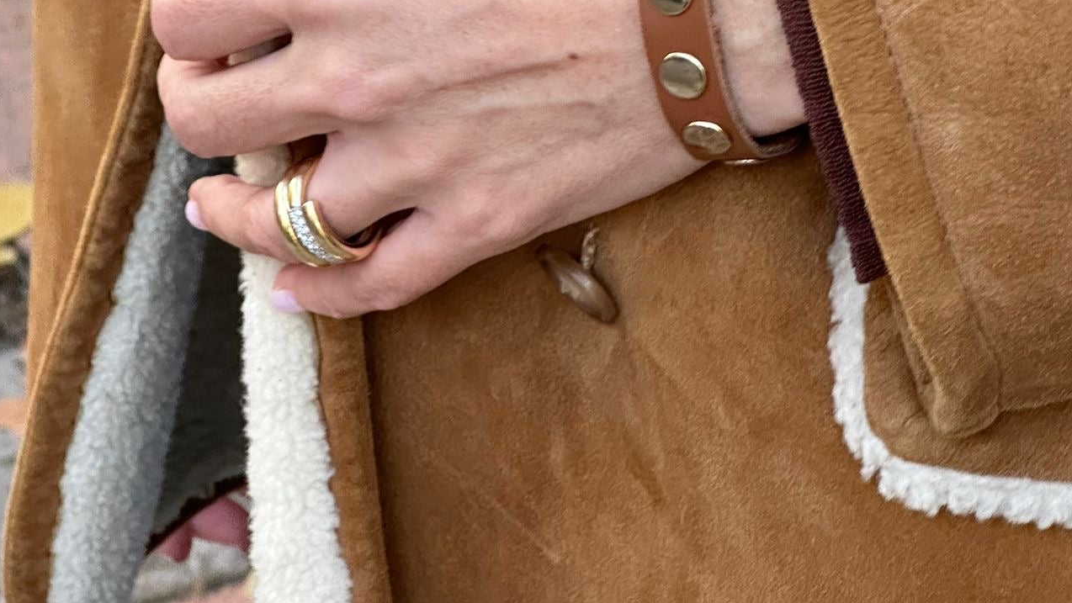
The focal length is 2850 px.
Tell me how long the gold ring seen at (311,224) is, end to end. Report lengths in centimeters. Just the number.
2.0

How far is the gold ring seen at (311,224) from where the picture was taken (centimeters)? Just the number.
54.4

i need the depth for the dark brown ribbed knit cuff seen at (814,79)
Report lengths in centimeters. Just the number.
49.3

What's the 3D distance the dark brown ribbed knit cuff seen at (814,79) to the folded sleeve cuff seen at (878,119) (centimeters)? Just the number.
1.8

